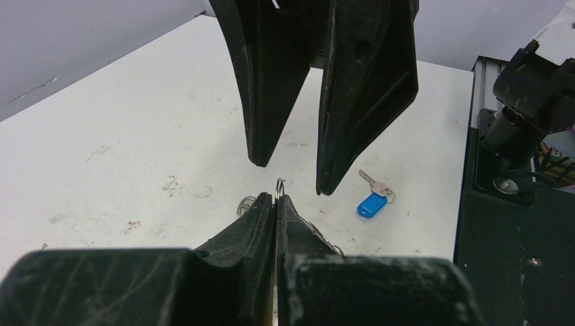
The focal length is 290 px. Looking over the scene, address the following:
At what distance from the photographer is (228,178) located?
0.402 meters

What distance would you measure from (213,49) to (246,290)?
687mm

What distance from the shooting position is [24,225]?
34.8cm

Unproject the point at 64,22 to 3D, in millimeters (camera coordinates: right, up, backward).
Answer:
(-429, 279, -560)

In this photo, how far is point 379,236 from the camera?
0.343 meters

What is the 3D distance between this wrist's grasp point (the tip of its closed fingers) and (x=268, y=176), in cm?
25.6

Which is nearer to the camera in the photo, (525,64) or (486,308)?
(486,308)

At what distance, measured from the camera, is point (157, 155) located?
0.432m

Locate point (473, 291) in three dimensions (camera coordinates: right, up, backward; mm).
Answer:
(192, -128, -297)

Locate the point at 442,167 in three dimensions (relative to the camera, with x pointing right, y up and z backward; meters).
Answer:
(0.225, -0.001, -0.420)

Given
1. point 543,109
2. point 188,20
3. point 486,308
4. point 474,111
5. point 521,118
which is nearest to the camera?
point 486,308

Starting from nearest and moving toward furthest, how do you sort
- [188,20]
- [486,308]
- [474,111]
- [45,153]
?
[486,308] → [45,153] → [474,111] → [188,20]

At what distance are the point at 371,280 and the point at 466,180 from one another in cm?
44.1

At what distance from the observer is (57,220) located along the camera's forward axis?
0.354 meters

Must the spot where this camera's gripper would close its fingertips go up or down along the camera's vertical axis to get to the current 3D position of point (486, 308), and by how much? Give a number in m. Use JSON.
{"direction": "down", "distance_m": 0.123}

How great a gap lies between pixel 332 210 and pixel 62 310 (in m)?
0.348

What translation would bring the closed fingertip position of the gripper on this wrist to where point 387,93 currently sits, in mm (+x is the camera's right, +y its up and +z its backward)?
(59, 56, -7)

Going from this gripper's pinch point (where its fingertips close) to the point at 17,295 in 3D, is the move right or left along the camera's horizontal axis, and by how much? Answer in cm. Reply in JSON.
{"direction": "left", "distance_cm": 2.4}

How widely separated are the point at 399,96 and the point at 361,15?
0.063 metres

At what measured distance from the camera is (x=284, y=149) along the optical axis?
44.2cm

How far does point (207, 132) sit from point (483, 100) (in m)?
0.498

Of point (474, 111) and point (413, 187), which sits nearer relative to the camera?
point (413, 187)

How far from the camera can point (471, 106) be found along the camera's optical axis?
20.71 inches

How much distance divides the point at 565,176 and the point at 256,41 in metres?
0.497

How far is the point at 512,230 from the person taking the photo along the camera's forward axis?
34.7 cm

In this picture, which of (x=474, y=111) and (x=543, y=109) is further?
(x=474, y=111)

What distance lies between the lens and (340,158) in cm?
15.4
